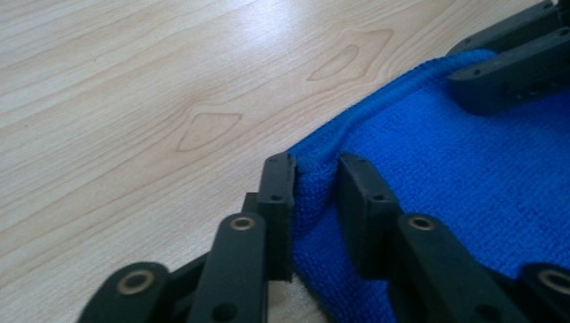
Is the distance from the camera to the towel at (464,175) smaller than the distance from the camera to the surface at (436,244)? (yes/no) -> No.
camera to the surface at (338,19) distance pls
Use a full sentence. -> The surface at (338,19) lies at roughly 6.4 inches from the camera.
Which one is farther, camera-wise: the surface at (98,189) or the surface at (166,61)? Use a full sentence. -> Between the surface at (98,189) and the surface at (166,61), the more distant from the lens is the surface at (166,61).
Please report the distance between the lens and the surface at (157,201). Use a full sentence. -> Measured from the camera, the surface at (157,201) is 4.3 inches away.
